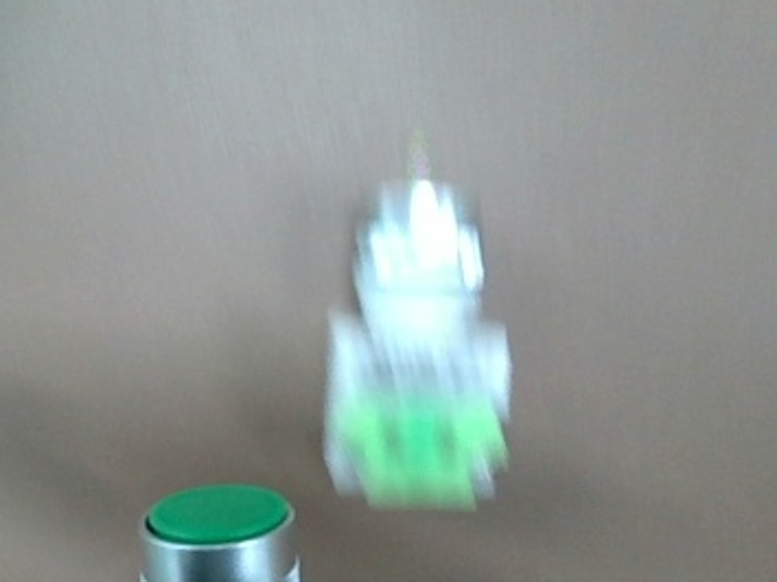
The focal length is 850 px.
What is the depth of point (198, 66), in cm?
19.8
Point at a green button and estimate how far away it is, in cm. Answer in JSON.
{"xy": [206, 513], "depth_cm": 15.0}
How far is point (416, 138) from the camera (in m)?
0.20
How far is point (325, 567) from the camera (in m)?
0.21
